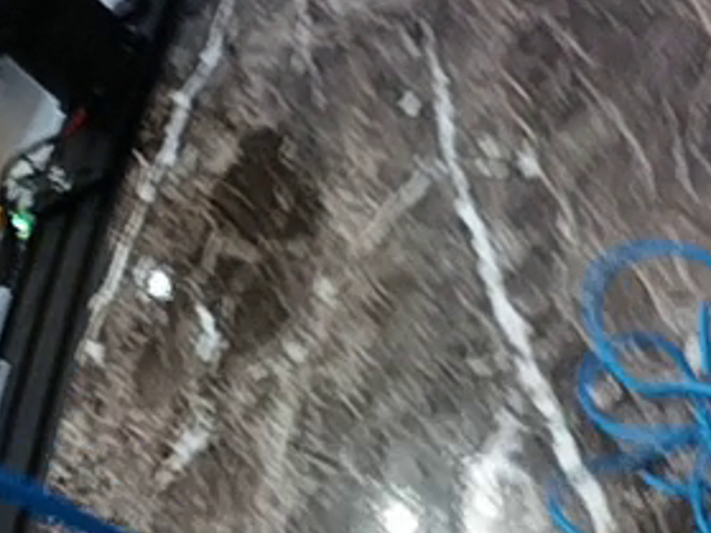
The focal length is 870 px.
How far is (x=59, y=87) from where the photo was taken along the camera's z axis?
477 millimetres

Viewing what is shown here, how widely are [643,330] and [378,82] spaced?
0.175m

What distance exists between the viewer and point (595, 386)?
8.65 inches

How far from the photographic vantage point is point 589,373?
0.730 ft

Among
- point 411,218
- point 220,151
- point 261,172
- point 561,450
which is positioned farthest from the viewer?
point 220,151

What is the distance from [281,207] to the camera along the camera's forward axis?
34.6 cm

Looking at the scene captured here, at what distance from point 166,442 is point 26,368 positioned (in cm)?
12.9

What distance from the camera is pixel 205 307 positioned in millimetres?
338

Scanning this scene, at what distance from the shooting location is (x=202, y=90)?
0.447 metres

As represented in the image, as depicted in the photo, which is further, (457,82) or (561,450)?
(457,82)

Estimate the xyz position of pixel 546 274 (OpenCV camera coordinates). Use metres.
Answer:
(0.055, 0.002, 0.249)

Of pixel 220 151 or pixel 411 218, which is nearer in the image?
pixel 411 218

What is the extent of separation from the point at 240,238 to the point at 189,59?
0.566ft

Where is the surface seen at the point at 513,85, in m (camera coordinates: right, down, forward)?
(0.056, -0.064, 0.303)

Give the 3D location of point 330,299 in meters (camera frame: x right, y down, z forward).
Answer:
(-0.009, 0.011, 0.299)

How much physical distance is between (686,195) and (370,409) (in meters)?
0.112

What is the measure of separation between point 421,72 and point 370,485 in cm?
17.0

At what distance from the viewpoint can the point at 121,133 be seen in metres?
0.463

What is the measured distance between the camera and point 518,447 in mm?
224

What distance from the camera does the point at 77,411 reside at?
13.89 inches

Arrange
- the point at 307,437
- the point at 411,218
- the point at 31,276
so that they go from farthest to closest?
the point at 31,276
the point at 411,218
the point at 307,437
